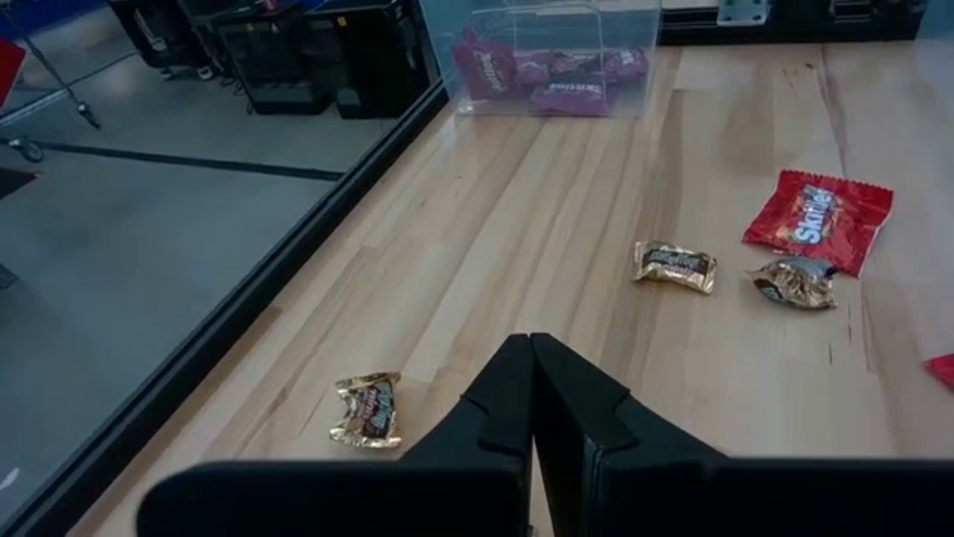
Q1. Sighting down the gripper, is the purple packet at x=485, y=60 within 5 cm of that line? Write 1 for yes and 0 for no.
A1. 0

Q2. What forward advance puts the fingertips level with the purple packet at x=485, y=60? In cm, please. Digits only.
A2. 43.8

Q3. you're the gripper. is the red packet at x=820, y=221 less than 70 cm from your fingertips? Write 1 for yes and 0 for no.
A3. 1

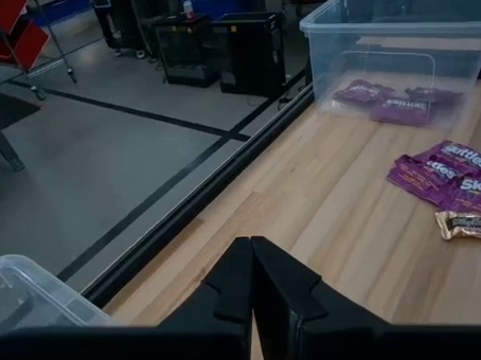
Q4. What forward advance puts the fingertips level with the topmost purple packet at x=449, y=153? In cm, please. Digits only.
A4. 32.3

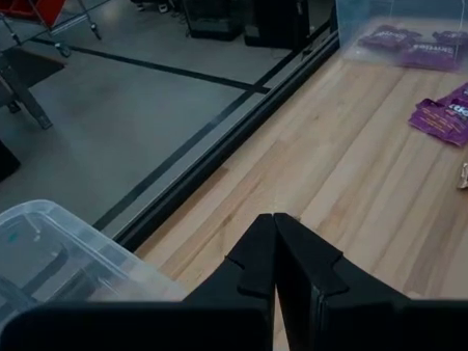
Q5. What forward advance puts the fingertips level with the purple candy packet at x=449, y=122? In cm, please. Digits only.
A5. 29.6

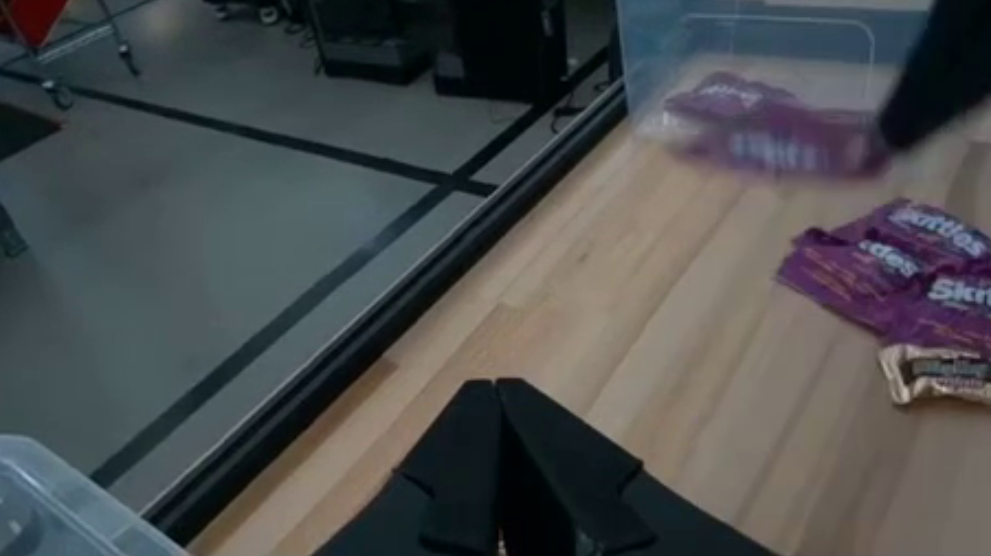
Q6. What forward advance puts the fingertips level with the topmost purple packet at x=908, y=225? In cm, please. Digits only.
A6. 32.0

